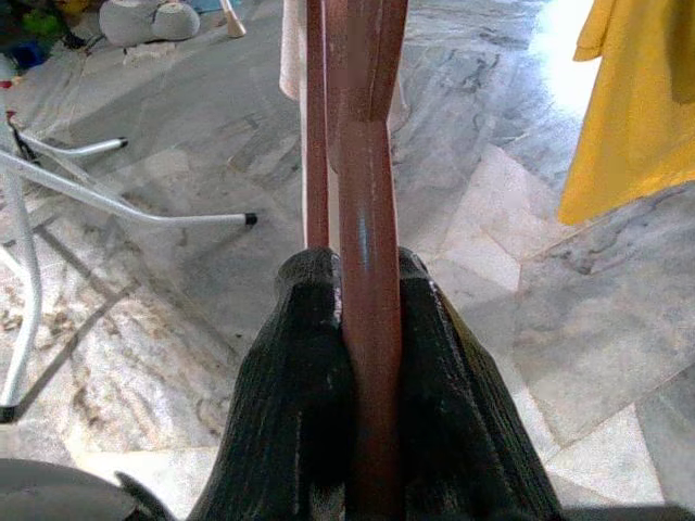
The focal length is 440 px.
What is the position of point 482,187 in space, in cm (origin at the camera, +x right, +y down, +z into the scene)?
(31.8, -16.3, 104.0)

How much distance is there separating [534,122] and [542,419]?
2.574 feet

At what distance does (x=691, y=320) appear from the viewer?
79.4cm

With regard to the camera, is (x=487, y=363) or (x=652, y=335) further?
(x=652, y=335)

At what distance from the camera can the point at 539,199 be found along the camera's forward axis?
99.9cm

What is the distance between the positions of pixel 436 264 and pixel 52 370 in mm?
803

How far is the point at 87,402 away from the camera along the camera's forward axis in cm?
81.6

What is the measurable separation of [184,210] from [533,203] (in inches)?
33.05

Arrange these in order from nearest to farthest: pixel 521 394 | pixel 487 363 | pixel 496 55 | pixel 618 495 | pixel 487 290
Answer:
pixel 487 363 → pixel 618 495 → pixel 521 394 → pixel 487 290 → pixel 496 55

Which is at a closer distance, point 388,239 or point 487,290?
point 388,239

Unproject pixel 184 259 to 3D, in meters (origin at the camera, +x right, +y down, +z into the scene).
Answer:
(-0.376, 0.010, 0.998)

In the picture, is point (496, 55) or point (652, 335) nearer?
point (652, 335)

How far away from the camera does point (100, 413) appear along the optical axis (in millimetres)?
801

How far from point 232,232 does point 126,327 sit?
0.30 meters

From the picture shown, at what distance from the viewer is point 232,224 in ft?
3.34

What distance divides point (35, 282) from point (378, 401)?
96.5cm

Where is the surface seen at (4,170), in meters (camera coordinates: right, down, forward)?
(-0.554, -0.137, 0.701)

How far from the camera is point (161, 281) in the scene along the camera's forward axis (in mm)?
966

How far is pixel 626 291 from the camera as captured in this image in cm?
84.2

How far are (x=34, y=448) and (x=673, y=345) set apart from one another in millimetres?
1151

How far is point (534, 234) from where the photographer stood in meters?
0.94

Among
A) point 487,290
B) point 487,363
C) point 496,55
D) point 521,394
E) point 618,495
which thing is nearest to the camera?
point 487,363

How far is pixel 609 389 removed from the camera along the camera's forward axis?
73.8 cm
